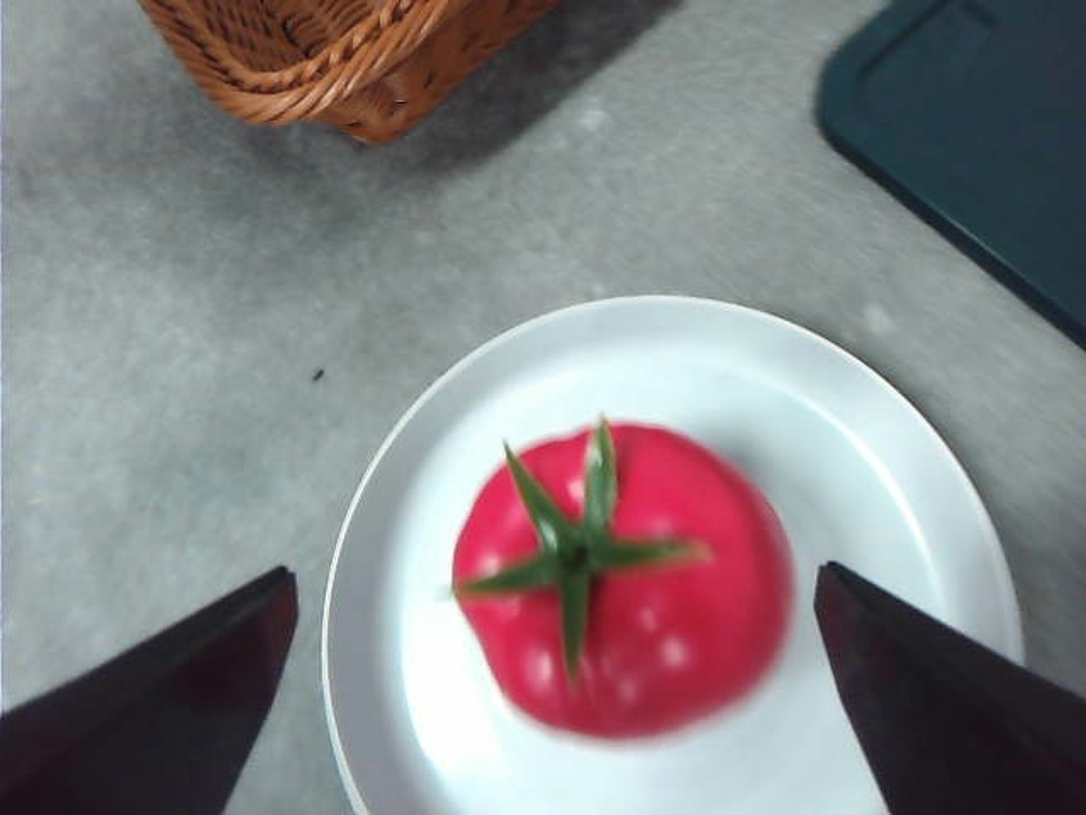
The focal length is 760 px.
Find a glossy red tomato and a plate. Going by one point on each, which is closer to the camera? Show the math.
Glossy red tomato: pixel (684, 629), depth ≈ 16.2 cm
Plate: pixel (866, 484), depth ≈ 21.8 cm
Depths: 16.2 < 21.8
Closer to the camera: glossy red tomato
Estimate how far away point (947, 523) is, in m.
0.20
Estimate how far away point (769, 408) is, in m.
0.23
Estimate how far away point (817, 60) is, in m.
0.27
